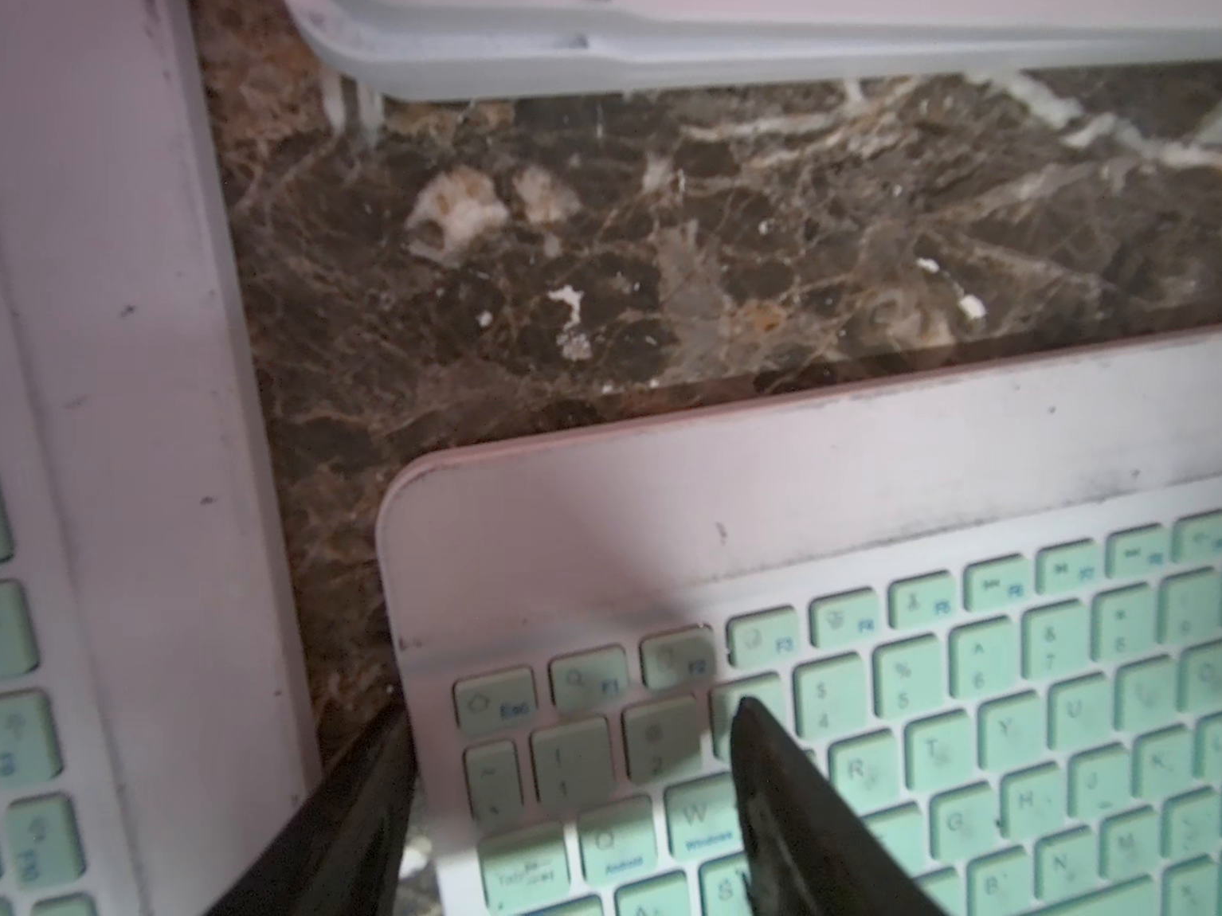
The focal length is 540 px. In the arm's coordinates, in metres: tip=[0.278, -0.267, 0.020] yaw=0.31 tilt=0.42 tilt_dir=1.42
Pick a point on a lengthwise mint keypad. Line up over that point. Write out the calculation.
Lengthwise mint keypad: at (1067, 711)
Going straight down, the gripper lands at: (570, 728)
Error right in the picture ~ 0.101 m
Error up in the picture ~ -0.006 m (measured in the arm's xy plane; from this camera angle, the point appears above the landing spot)
Picture right, in the arm's axes = (cos(yaw), sin(yaw)) = (cos(0.31), sin(0.31)) = (0.952, 0.305)
Picture up, in the arm's axes = (-sin(yaw), cos(yaw)) = (-0.305, 0.952)
Move = error right * picture right + error up * picture up = 0.101 * (0.952, 0.305) + (-0.006) * (-0.305, 0.952) = (0.098, 0.025) m
New position = tip + move = (0.278, -0.267) + (0.098, 0.025) = (0.376, -0.242) m
Length of the move = sqrt(0.098**2 + 0.025**2) = 0.101 m
Lined up before the move (within 0.02 m)? 0.101 >= 0.02, so no
